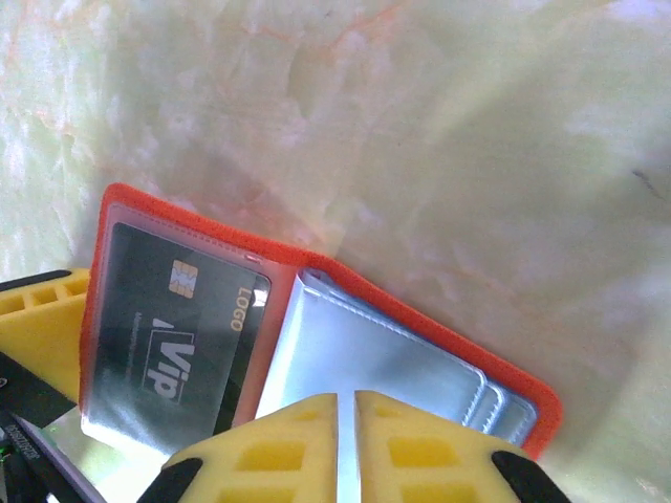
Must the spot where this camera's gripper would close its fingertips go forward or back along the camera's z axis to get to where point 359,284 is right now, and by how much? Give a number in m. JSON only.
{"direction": "forward", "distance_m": 0.025}

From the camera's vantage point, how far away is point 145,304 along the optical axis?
134mm

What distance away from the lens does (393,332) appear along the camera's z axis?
108 mm

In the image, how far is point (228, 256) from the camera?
122 mm

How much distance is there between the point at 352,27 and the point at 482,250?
0.07m

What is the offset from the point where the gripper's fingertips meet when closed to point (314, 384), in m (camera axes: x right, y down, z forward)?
(-0.009, 0.002, 0.027)

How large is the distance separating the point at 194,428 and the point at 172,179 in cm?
9.5

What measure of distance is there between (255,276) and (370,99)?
60 millimetres

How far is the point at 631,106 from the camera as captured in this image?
8.0cm

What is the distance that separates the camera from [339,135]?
11.8 cm

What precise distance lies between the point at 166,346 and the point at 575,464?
0.397ft

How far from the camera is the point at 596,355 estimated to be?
3.48 inches

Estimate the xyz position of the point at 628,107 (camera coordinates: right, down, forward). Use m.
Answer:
(0.057, -0.029, 0.080)

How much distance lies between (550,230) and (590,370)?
0.03 meters

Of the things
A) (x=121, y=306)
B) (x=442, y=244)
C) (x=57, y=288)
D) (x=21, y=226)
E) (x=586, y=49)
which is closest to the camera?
(x=586, y=49)

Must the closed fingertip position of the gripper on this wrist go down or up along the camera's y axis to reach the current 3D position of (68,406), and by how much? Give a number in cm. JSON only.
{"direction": "down", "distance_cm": 3.0}

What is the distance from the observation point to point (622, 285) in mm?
84

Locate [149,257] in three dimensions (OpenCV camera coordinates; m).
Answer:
(-0.060, 0.002, 0.129)

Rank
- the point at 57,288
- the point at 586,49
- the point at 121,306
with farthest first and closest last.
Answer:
the point at 57,288 > the point at 121,306 > the point at 586,49

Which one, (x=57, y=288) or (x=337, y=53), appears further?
(x=57, y=288)

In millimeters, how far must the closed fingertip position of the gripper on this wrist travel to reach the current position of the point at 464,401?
31

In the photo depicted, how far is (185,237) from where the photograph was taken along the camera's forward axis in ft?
0.41

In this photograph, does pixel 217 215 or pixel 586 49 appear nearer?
pixel 586 49

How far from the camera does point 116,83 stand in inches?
7.09

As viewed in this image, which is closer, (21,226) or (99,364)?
(99,364)

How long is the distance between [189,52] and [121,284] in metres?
0.09

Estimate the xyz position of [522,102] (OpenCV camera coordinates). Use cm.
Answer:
(4.1, -3.3, 9.0)
